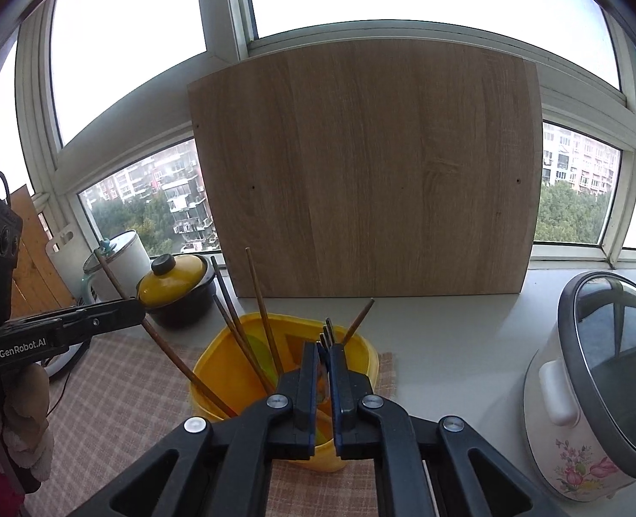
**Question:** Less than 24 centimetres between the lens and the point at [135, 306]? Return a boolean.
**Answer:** True

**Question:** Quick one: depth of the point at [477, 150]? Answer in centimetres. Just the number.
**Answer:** 30.2

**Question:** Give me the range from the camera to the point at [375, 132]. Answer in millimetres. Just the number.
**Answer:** 323

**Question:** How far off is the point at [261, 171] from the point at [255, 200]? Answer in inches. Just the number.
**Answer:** 1.9

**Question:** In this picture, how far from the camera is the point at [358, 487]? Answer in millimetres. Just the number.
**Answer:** 195

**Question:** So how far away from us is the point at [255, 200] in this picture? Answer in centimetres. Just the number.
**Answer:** 40.0

